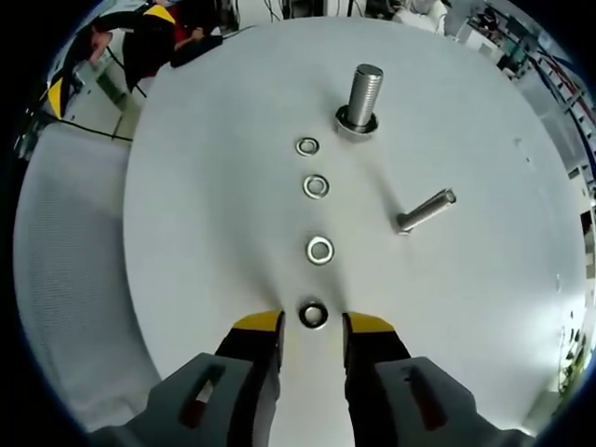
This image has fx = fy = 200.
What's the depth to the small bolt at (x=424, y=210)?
Roughly 10.1cm from the viewpoint.

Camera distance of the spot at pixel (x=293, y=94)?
Its depth is about 17.1cm.

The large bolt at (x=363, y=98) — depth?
11.1cm or so.

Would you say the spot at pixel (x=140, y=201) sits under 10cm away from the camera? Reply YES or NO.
NO

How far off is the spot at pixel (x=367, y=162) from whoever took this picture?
That's 14.9cm.

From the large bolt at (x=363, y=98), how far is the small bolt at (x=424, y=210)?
It's about 8.5cm.

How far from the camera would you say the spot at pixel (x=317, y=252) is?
Close to 13.4cm.

